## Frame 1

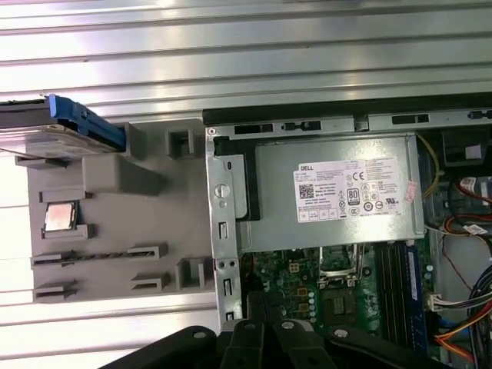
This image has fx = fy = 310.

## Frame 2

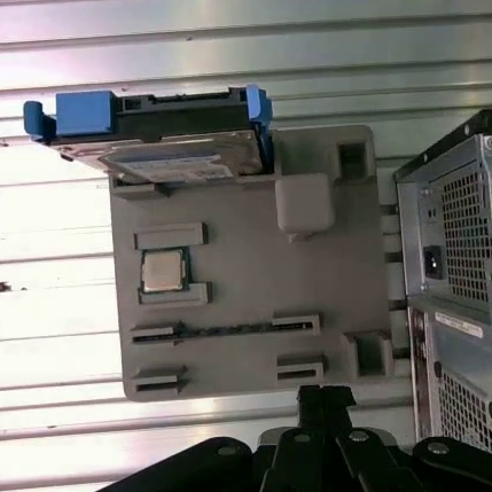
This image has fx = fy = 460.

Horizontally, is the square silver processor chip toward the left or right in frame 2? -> left
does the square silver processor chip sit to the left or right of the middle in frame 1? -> left
